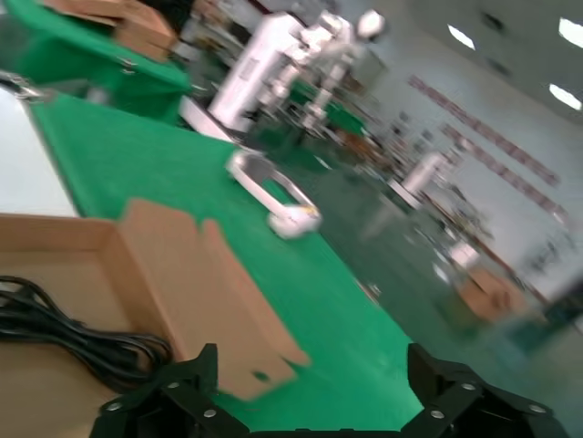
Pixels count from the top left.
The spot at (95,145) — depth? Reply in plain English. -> Looking through the camera, the spot at (95,145) is about 65.0 cm away.
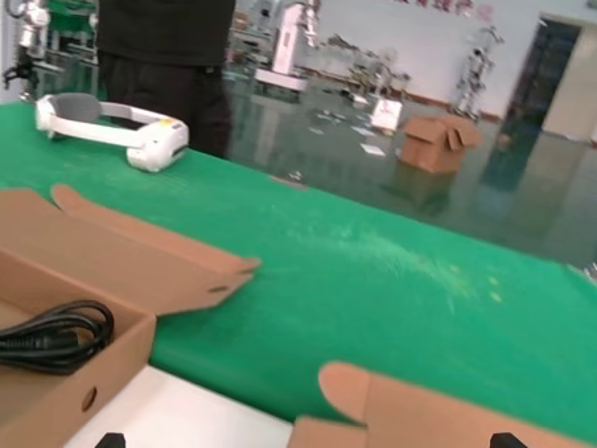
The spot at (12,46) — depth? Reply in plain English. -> Looking through the camera, the spot at (12,46) is about 241.0 cm away.
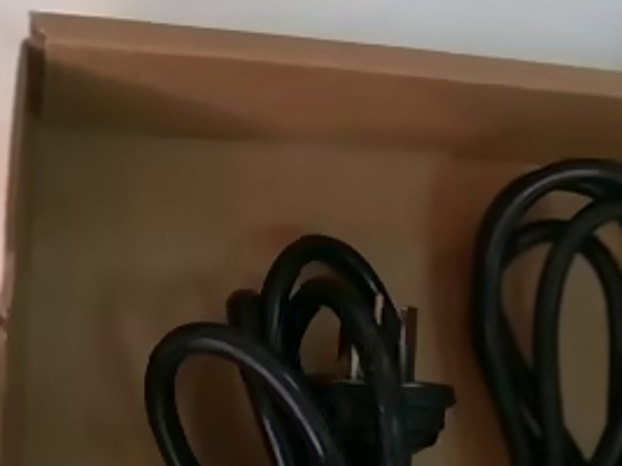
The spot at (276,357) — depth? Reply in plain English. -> Looking through the camera, the spot at (276,357) is about 17.8 cm away.
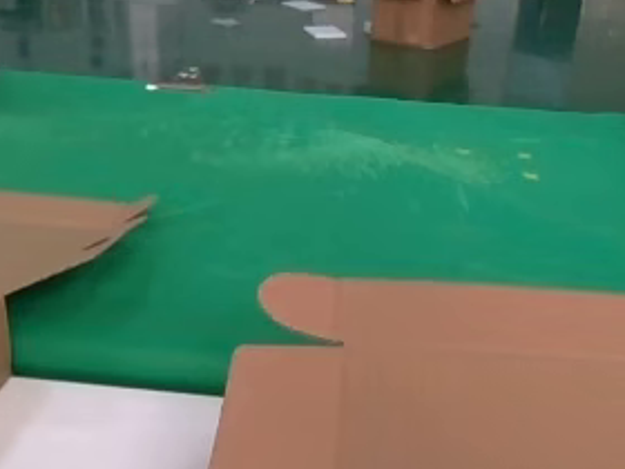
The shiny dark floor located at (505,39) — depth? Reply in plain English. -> Looking through the camera, the shiny dark floor located at (505,39) is about 400.5 cm away.
